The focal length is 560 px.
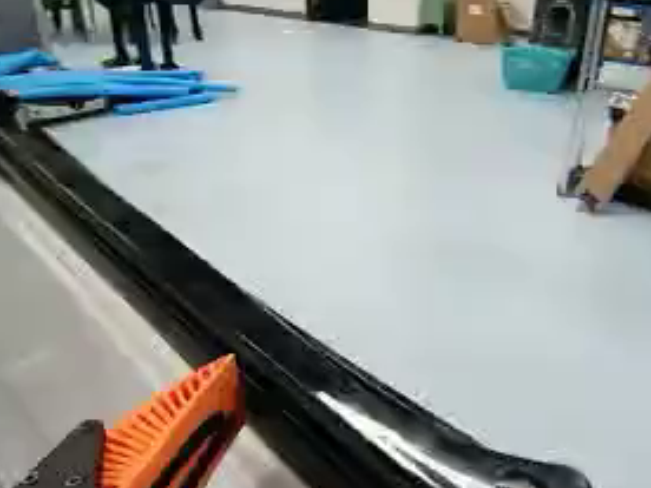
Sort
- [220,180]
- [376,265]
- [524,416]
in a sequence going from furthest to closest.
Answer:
[220,180]
[376,265]
[524,416]

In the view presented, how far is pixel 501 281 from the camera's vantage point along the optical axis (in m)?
1.748

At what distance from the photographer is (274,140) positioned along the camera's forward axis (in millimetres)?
3082

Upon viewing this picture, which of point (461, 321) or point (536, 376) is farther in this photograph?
point (461, 321)

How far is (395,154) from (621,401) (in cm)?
188.9

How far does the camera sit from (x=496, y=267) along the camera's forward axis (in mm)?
1832

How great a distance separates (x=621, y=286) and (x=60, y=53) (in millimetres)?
4358

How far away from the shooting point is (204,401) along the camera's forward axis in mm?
168

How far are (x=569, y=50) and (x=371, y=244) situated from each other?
10.314ft

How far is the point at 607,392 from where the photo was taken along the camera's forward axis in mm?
1263

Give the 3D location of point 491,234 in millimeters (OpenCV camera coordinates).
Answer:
(626, -35, 2061)

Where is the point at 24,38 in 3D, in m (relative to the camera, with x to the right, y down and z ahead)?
(-1.681, -1.184, 3.712)

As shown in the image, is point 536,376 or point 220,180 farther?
point 220,180

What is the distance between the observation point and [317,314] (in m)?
1.629

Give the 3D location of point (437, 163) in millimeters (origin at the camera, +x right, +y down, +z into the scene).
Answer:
(556, -399, 2758)

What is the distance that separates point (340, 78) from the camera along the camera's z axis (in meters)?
4.513

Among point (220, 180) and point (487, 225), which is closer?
point (487, 225)

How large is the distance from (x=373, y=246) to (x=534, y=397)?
0.871 meters

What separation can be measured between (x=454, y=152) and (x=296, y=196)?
3.260ft

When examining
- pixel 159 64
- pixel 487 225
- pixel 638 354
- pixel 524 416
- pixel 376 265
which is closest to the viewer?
pixel 524 416

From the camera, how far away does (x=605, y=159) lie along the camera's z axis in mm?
2139

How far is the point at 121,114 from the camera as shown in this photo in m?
3.484

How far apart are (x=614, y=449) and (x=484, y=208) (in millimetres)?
1296
